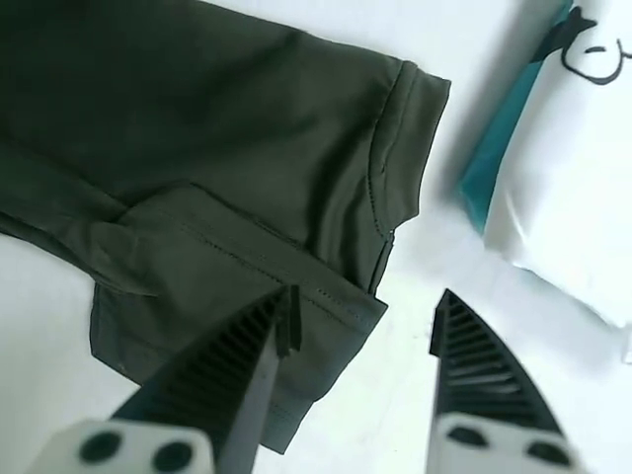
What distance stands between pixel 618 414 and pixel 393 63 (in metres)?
0.234

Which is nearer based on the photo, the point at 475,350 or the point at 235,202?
the point at 475,350

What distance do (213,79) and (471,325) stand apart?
0.169 meters

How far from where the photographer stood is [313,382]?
0.233 meters

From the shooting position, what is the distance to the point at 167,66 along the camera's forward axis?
21.6 centimetres

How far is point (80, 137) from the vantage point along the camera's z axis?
21.5cm

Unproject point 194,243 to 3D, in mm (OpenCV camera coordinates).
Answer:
(-57, 6, 221)

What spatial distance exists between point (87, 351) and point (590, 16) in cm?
28.0

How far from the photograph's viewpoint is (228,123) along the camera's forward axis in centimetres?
21.9

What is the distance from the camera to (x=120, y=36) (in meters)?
0.212

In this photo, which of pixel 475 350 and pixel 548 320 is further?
pixel 548 320

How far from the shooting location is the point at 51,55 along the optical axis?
0.694 ft

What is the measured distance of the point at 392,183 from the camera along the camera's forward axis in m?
0.226

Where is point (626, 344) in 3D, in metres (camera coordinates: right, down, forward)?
(0.141, 0.050, 0.200)

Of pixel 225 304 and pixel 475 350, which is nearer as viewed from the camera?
pixel 475 350

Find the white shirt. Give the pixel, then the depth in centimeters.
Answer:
[573, 168], 19.2 centimeters

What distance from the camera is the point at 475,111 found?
9.04 inches

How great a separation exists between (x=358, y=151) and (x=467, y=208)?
64mm
